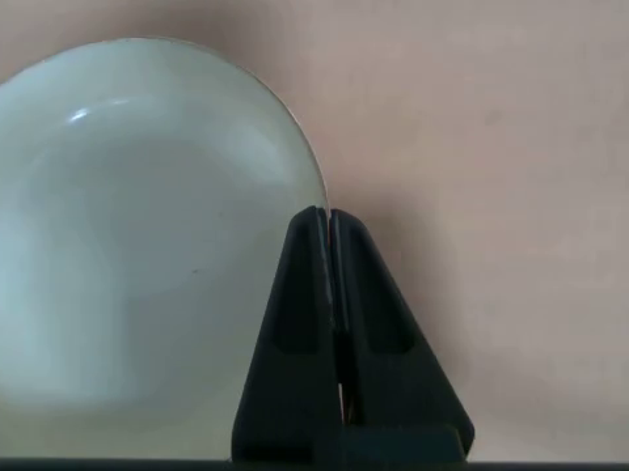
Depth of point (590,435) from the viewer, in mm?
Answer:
It's roughly 132 mm from the lens.
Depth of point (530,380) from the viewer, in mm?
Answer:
It's roughly 135 mm from the lens.
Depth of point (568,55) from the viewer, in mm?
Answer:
It's roughly 162 mm from the lens.
